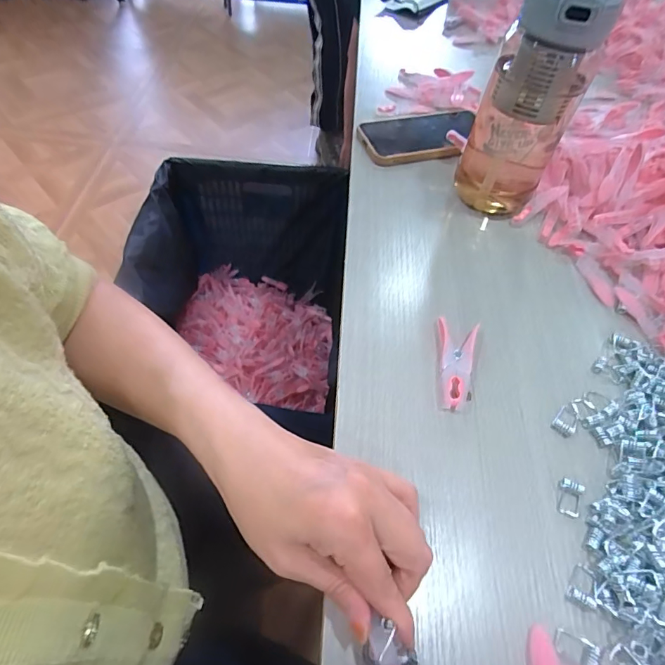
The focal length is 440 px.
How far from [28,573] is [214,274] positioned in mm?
1107

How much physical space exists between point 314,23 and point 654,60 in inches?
46.81

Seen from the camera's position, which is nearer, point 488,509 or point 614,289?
point 488,509

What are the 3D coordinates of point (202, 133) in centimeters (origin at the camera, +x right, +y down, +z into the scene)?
(-52.3, -79.7, 178.0)

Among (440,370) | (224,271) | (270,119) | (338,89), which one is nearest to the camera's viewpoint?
(440,370)

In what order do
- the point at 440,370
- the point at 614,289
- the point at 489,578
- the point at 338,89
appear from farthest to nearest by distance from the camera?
1. the point at 338,89
2. the point at 614,289
3. the point at 440,370
4. the point at 489,578

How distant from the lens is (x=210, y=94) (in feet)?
6.330

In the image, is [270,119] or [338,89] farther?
[270,119]

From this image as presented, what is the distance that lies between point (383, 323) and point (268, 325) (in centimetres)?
74.0

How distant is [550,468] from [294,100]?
190.4 centimetres

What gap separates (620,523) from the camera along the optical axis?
10.96 inches

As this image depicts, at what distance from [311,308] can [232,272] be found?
25.2 centimetres

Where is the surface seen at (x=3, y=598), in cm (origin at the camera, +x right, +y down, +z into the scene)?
(-12.9, 10.5, 17.5)

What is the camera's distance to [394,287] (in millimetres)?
396

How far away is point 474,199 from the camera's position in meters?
0.467

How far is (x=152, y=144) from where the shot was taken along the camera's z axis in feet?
5.783

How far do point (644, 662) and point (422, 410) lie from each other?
180mm

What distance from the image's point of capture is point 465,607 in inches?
10.12

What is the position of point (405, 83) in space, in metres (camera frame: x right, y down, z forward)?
(0.100, -0.344, 0.613)

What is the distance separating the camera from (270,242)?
1.216 meters

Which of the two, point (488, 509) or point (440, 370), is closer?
point (488, 509)

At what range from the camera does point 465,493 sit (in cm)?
29.4

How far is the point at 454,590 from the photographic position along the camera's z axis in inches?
10.31
